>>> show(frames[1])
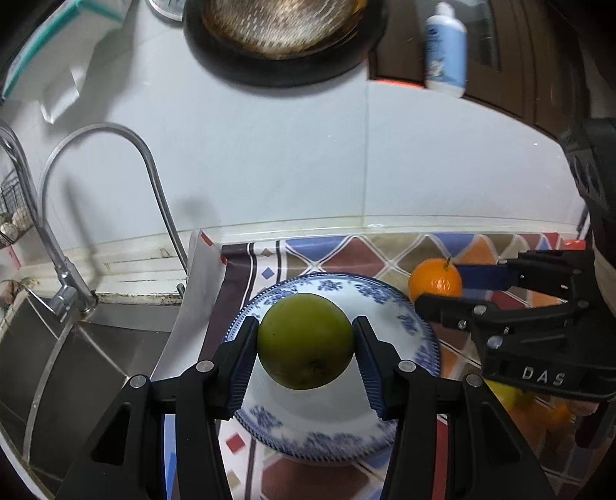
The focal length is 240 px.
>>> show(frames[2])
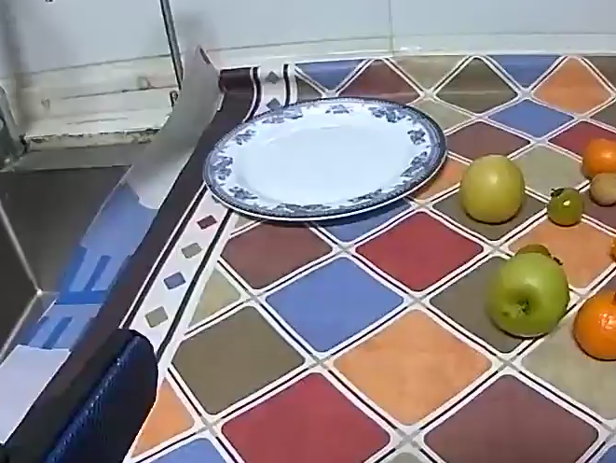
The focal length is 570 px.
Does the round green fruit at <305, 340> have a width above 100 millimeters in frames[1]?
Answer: No
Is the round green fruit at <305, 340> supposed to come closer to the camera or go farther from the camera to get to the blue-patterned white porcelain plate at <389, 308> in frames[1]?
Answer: Farther
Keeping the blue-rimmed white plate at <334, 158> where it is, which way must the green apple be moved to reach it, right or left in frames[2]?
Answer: Left
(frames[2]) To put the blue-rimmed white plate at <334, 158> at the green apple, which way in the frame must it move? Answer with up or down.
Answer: Down
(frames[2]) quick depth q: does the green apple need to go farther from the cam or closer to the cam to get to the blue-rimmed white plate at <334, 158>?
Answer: Farther
